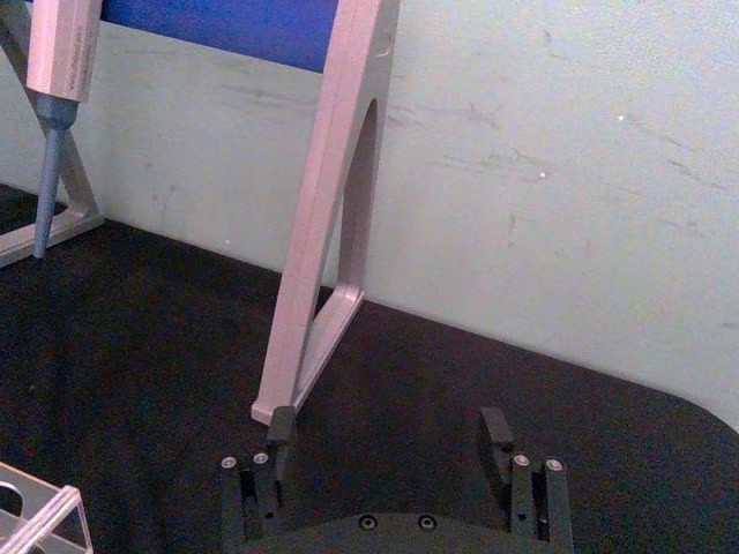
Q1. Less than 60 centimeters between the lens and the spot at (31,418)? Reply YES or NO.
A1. YES.

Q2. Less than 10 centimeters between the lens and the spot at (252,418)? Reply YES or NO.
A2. NO.

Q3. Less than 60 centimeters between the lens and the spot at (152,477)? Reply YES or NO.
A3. YES.

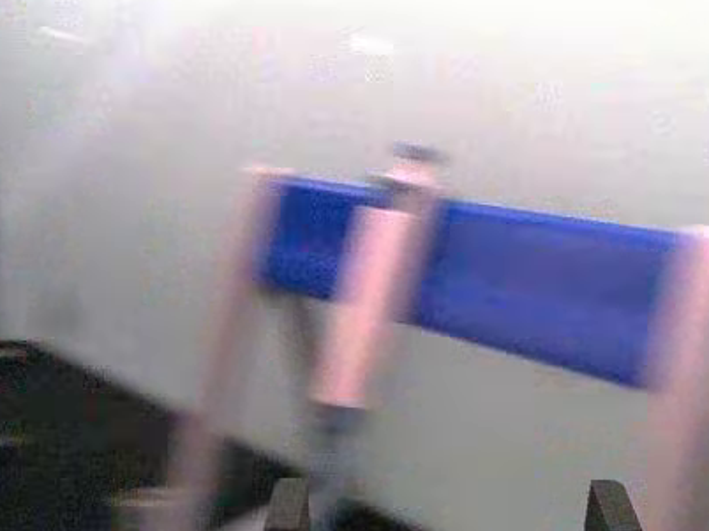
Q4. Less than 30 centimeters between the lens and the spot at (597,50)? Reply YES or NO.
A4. NO.

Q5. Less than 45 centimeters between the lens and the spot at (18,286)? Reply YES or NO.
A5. NO.

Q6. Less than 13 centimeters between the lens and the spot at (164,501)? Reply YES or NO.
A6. NO.

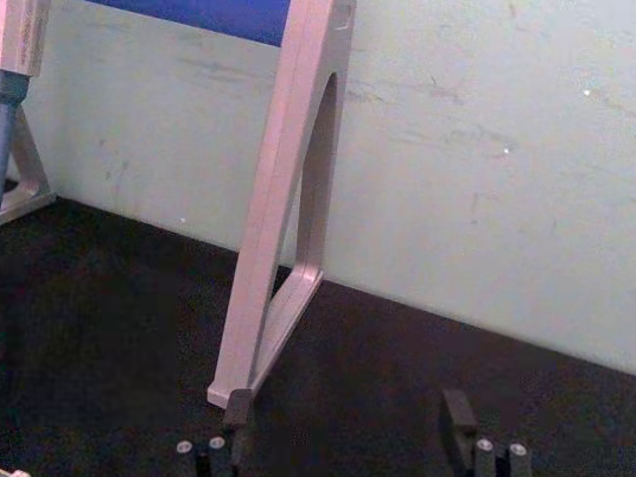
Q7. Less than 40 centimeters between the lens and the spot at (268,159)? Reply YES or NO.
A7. YES.

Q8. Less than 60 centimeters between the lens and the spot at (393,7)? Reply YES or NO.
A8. YES.

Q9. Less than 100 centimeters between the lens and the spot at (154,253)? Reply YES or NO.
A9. YES.

